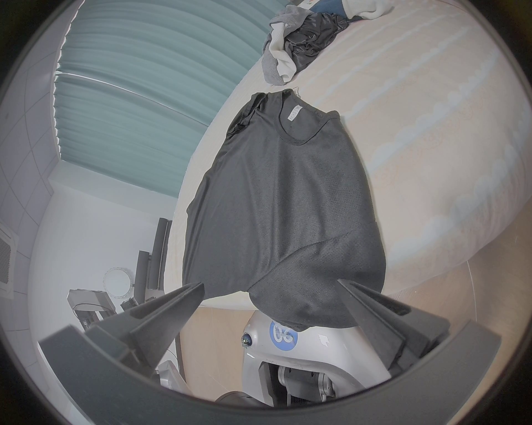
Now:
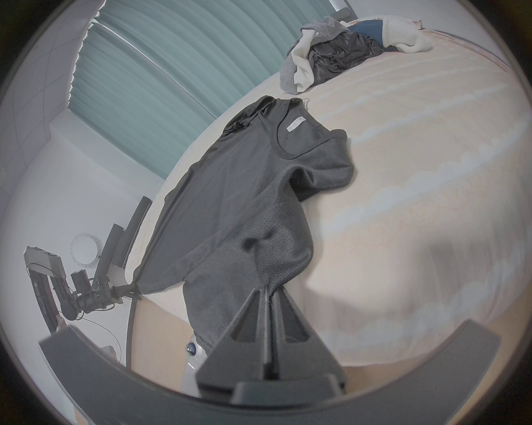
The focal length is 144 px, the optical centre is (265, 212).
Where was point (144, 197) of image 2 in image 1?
[161, 219]
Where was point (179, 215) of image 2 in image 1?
[211, 219]
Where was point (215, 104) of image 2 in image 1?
[202, 112]
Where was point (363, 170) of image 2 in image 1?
[361, 138]
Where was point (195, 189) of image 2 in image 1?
[218, 192]
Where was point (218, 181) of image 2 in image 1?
[240, 179]
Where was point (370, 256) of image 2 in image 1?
[381, 196]
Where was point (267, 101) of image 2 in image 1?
[260, 97]
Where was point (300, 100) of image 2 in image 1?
[291, 90]
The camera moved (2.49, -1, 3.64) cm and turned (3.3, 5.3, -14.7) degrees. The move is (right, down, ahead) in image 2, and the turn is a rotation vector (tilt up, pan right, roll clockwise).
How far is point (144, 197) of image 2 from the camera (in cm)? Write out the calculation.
In image 1: (161, 219)
Lens distortion: too large to triangulate
Depth by eye: about 197.4 cm
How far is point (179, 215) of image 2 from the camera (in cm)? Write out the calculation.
In image 1: (211, 219)
Lens distortion: too large to triangulate
Depth by eye: about 30.7 cm
